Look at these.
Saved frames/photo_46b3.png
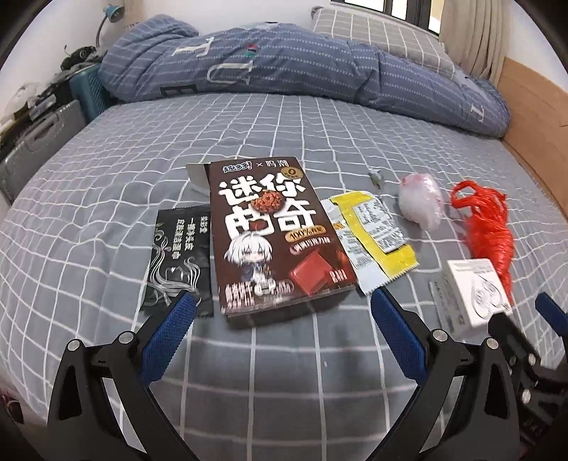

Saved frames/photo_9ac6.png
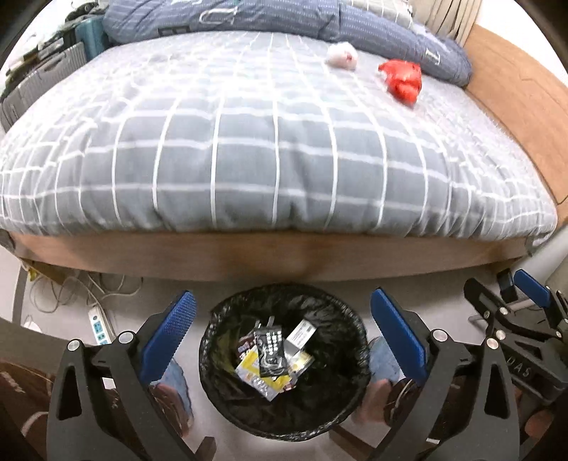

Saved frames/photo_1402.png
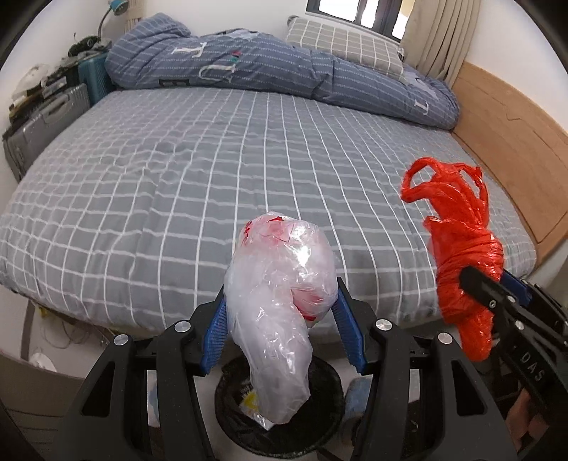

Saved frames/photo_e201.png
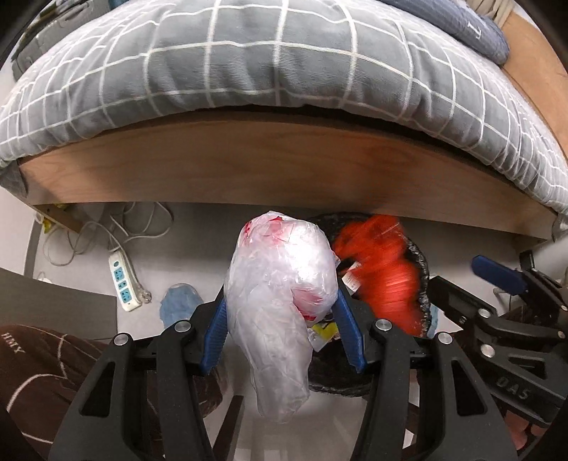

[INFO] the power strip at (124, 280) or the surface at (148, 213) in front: the power strip at (124, 280)
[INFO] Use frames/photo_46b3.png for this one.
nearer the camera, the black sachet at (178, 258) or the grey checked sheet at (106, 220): the black sachet
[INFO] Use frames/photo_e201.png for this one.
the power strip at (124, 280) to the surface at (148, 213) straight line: 214 millimeters
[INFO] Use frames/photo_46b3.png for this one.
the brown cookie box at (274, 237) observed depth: 152 millimeters
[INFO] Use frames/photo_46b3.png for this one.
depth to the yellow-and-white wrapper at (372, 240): 202 millimeters
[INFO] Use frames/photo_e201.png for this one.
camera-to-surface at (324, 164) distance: 227 millimeters
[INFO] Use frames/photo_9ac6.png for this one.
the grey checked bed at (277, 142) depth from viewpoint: 161 millimeters
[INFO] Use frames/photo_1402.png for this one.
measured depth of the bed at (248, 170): 393 millimeters
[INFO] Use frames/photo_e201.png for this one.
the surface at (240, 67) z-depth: 109 millimeters
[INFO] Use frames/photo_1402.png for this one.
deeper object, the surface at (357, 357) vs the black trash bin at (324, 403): the black trash bin at (324, 403)
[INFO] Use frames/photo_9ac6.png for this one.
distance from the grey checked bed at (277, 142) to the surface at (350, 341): 355 millimeters
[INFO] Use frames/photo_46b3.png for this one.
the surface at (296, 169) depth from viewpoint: 207 millimeters
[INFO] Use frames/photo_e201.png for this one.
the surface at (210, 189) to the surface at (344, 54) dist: 237 millimeters
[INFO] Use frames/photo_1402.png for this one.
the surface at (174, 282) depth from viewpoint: 239 millimeters
